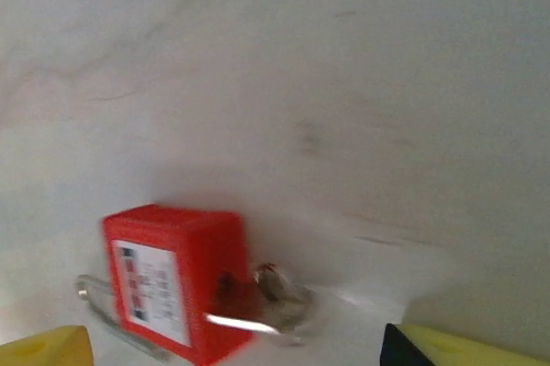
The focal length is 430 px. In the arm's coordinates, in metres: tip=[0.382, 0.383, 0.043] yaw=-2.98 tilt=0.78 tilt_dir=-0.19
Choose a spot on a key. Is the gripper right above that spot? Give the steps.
Key: pixel (279, 299)
Where the gripper would land: (285, 317)
Error right in the picture ≈ -0.004 m
Error up in the picture ≈ 0.002 m
Picture right, in the arm's axes = (cos(yaw), sin(yaw)) = (cos(-2.98), sin(-2.98)) = (-0.987, -0.161)
Picture up, in the arm's axes = (-sin(yaw), cos(yaw)) = (0.161, -0.987)
Move = error right * picture right + error up * picture up = -0.004 * (-0.987, -0.161) + 0.002 * (0.161, -0.987) = (0.004, -0.001) m
New position = tip + move = (0.382, 0.383) + (0.004, -0.001) = (0.386, 0.382) m
Distance to move = sqrt(0.004^2 + (-0.001)^2) = 0.004 m
Lined up (within 0.02 m)? 0.004 < 0.02, so yes
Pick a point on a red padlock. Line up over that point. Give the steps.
Red padlock: pixel (171, 277)
Where the gripper would land: (285, 317)
Error right in the picture ≈ -0.027 m
Error up in the picture ≈ 0.006 m
Picture right, in the arm's axes = (cos(yaw), sin(yaw)) = (cos(-2.98), sin(-2.98)) = (-0.987, -0.161)
Picture up, in the arm's axes = (-sin(yaw), cos(yaw)) = (0.161, -0.987)
Move = error right * picture right + error up * picture up = -0.027 * (-0.987, -0.161) + 0.006 * (0.161, -0.987) = (0.028, -0.002) m
New position = tip + move = (0.382, 0.383) + (0.028, -0.002) = (0.410, 0.381) m
Distance to move = sqrt(0.028^2 + (-0.002)^2) = 0.028 m
Lined up before the move (within 0.02 m)? 0.028 >= 0.02, so no
